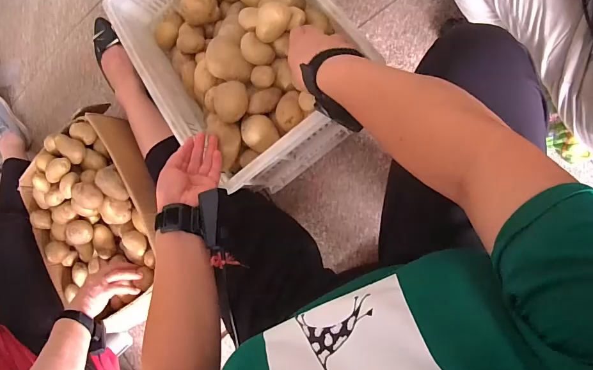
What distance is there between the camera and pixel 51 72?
105.3 centimetres

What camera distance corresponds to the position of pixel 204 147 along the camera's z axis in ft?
1.926

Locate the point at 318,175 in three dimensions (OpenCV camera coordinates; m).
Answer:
(0.045, -0.020, 0.830)

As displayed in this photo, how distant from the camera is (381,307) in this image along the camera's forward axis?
28.2 cm

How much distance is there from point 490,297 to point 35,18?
1.539m

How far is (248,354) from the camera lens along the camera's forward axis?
316 millimetres

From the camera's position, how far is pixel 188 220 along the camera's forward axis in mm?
467

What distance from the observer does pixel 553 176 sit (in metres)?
0.241

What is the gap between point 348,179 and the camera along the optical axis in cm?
81.7

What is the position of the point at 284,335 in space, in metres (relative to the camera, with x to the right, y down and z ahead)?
(-0.010, 0.128, 0.319)

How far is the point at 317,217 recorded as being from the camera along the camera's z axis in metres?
0.825

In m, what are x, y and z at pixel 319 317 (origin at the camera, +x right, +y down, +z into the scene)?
(0.019, 0.113, 0.320)

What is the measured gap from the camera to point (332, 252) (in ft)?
2.695

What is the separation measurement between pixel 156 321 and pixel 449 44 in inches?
16.47
